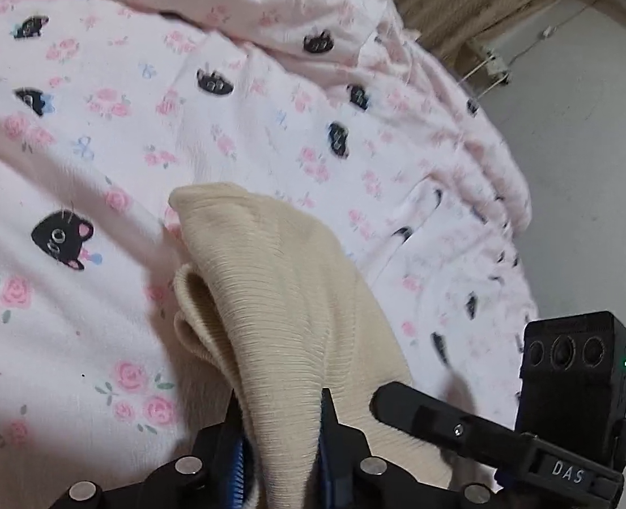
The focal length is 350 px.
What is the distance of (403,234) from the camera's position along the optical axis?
0.918 feet

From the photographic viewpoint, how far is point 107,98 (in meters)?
0.174

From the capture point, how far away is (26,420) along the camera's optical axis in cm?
6.5

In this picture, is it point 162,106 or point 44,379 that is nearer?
point 44,379

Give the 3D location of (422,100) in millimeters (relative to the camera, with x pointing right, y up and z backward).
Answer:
(141, 199, -399)

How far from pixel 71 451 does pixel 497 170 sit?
0.691 m

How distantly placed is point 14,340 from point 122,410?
0.142ft

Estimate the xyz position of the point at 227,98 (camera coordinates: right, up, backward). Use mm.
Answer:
(-59, 117, -235)

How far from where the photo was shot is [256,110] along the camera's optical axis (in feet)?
0.806

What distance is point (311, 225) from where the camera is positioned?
0.155 metres

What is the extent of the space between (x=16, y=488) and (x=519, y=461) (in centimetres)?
17.5

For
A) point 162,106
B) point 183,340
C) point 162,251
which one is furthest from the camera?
point 162,106

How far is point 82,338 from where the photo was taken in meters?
0.094

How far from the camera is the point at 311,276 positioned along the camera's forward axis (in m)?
0.135

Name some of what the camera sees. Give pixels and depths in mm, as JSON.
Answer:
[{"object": "pink bedsheet", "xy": [20, 245], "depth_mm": 92}, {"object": "beige ribbed knit garment", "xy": [275, 291], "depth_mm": 108}]

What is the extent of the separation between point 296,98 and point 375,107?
0.128 metres

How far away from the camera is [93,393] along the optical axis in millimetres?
88

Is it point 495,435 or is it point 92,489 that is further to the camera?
point 495,435
